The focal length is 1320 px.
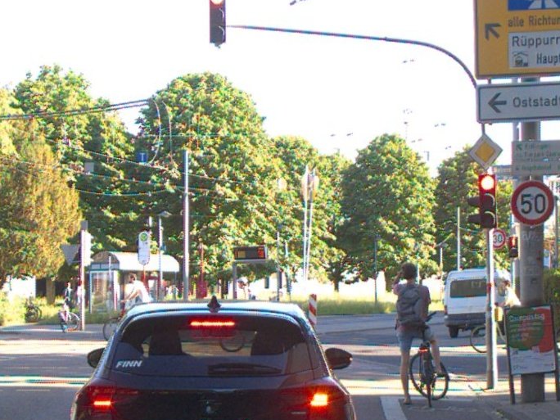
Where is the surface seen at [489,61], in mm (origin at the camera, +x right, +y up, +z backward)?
(2831, 1902, -18102)

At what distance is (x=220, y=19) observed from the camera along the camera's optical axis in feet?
69.1

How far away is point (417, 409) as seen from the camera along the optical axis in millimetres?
17083

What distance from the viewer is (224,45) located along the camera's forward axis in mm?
21181

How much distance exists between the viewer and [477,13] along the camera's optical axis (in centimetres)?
1815

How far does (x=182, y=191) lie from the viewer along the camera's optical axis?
75.0m

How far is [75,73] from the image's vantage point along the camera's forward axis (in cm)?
7817

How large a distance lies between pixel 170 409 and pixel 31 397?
37.5 ft

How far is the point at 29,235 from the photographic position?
6288 cm

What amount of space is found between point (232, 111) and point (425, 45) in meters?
54.8

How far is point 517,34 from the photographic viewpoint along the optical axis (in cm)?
1807

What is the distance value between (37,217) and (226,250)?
15847 mm

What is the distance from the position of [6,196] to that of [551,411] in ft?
165

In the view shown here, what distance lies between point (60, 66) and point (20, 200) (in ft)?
50.2

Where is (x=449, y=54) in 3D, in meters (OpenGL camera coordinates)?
(2.30, 2.00, -18.08)

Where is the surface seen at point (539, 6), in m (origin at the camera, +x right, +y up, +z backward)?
(3.48, 2.60, -18.04)

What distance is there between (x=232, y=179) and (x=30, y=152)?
46.1ft

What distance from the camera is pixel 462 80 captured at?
59.8 ft
